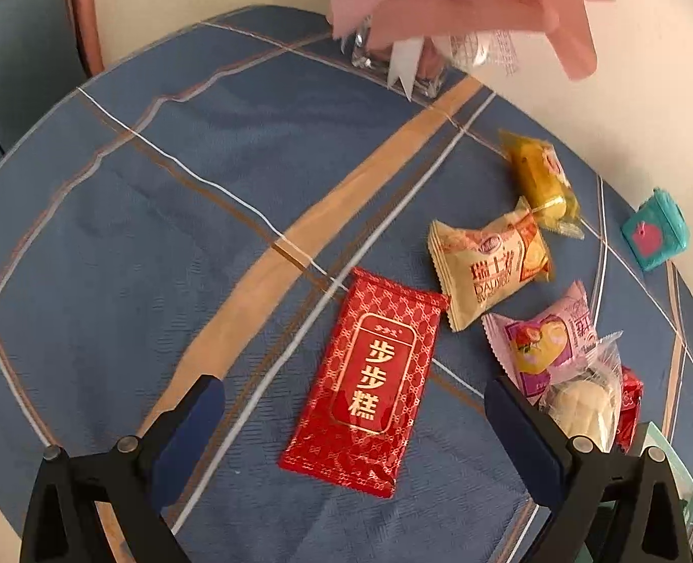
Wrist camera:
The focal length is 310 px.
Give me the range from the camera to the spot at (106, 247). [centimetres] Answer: 16.1 cm.
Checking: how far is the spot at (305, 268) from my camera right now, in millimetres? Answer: 181 mm.
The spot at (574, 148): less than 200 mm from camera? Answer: No.
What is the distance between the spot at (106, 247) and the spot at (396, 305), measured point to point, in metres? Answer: 0.191 m.
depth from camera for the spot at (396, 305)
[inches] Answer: 6.5 in.
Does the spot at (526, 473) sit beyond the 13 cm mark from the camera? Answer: No.
